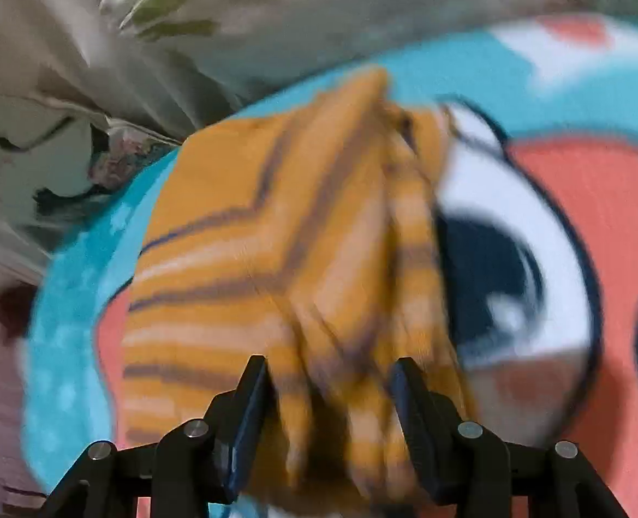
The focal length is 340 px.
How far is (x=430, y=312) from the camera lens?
0.113 m

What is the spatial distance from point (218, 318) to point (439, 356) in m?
0.090

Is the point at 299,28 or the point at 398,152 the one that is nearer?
the point at 398,152

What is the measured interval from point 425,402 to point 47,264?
32.20 inches

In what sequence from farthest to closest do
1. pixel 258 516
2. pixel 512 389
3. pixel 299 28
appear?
1. pixel 299 28
2. pixel 258 516
3. pixel 512 389

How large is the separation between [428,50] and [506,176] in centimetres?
15.3

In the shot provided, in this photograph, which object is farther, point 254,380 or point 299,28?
point 299,28

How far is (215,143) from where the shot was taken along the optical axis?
23.5cm

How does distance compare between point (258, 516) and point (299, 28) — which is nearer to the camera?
point (258, 516)

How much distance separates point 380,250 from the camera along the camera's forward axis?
0.119 metres

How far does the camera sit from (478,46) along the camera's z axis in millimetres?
211

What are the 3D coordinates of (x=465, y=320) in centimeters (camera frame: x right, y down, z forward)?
(6.8, 2.8, 14.4)

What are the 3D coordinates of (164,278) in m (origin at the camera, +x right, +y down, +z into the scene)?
(-0.087, 0.010, 0.176)

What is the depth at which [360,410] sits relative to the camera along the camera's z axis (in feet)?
0.326

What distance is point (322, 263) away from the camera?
0.120 m

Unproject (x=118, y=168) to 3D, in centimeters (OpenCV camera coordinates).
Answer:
(-28.8, -13.4, 41.0)

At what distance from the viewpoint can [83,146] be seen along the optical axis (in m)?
0.348

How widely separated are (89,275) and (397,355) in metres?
0.470

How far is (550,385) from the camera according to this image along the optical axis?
11.3 centimetres

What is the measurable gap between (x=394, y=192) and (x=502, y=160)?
0.288 ft

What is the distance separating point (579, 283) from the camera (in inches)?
4.81

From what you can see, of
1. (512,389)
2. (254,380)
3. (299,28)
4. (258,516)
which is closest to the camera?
(254,380)

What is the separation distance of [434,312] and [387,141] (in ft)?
0.258
